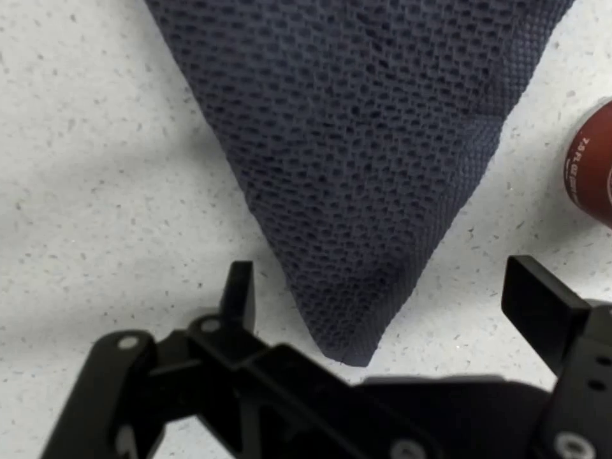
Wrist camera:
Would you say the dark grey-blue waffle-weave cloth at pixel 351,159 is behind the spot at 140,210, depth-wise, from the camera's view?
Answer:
nope
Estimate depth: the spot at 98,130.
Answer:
approximately 177 mm
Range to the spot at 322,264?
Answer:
approximately 185 mm
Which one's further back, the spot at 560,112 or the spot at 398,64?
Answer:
the spot at 560,112
